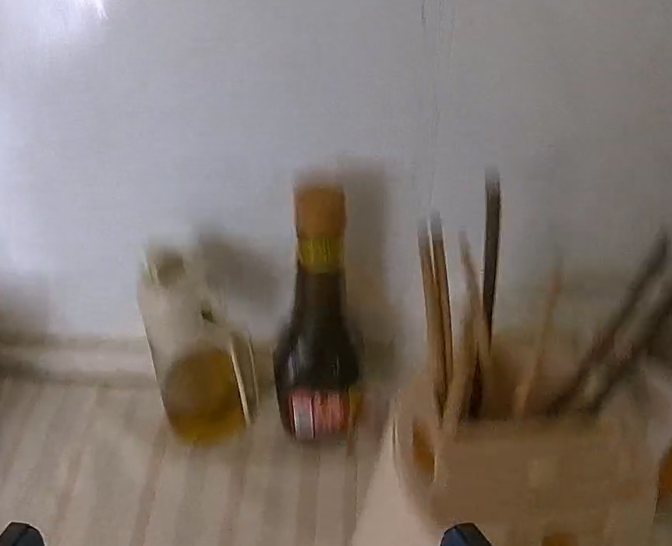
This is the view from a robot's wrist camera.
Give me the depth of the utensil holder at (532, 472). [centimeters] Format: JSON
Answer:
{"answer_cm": 18.7}
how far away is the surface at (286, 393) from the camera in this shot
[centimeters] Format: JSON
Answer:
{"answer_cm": 36.8}
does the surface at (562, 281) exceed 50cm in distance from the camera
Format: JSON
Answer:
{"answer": false}
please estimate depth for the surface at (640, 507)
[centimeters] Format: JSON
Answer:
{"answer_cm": 17.2}
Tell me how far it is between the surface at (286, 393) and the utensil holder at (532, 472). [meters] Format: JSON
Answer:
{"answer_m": 0.223}
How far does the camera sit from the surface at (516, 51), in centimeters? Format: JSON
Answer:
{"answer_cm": 27.6}
